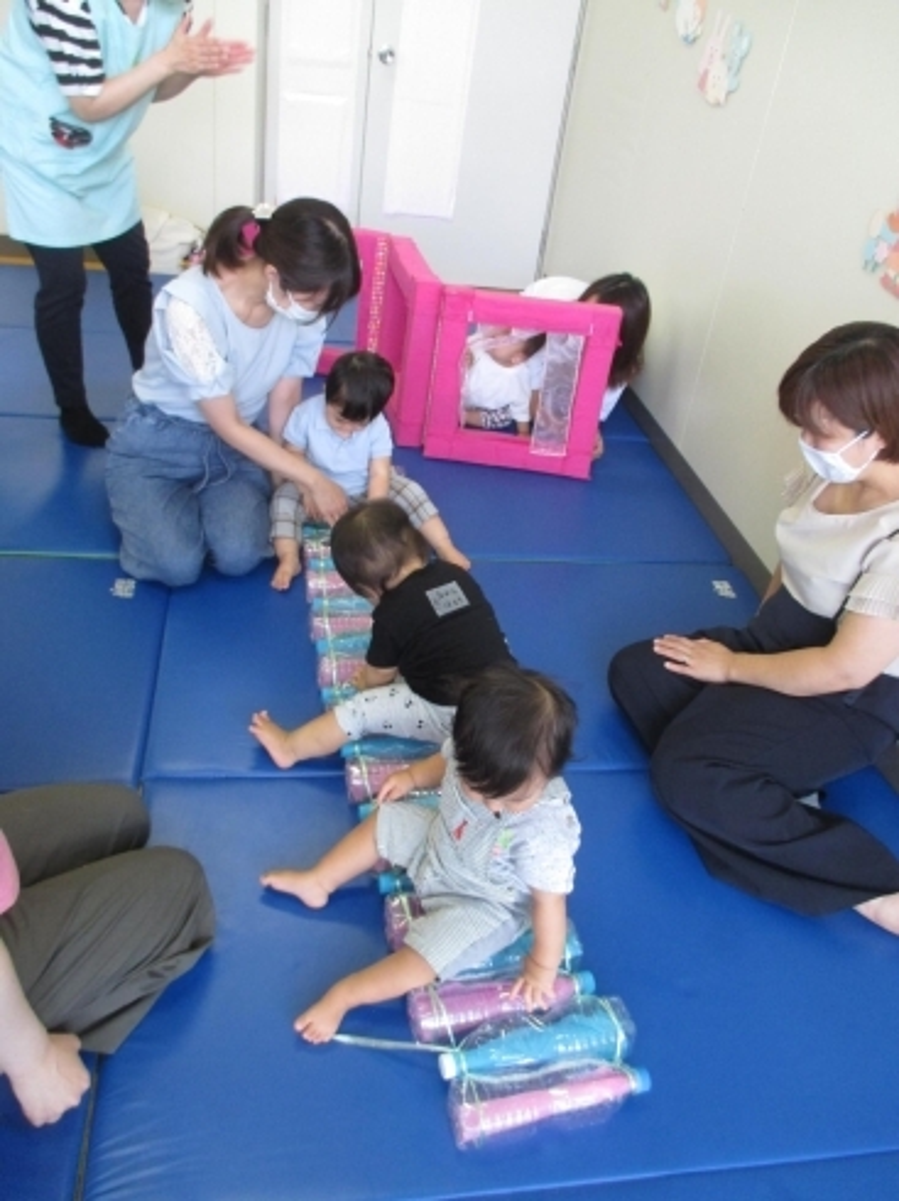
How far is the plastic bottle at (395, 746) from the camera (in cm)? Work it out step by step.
Endpoints: (342, 747), (438, 748)
Real size ≈ 18.6 cm
Size in pixels = sqrt((438 - 342)^2 + (748 - 747)^2) = 96 px
Focal length ≈ 1000 px
Depth = focal length * real size / size in pixels = 1000 * 18.6 / 96 = 193.8 cm
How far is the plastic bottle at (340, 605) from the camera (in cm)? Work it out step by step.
Endpoints: (309, 605), (369, 604)
Real size ≈ 14.0 cm
Size in pixels = sqrt((369 - 309)^2 + (605 - 604)^2) = 60 px
Depth = focal length * real size / size in pixels = 1000 * 14.0 / 60 = 233.3 cm
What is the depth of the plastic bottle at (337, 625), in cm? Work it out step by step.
Endpoints: (310, 627), (371, 623)
Real size ≈ 13.9 cm
Size in pixels = sqrt((371 - 310)^2 + (627 - 623)^2) = 61 px
Depth = focal length * real size / size in pixels = 1000 * 13.9 / 61 = 227.9 cm
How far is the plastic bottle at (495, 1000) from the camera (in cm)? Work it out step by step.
Endpoints: (407, 1015), (595, 985)
Real size ≈ 28.6 cm
Size in pixels = sqrt((595 - 407)^2 + (1015 - 985)^2) = 190 px
Depth = focal length * real size / size in pixels = 1000 * 28.6 / 190 = 150.5 cm
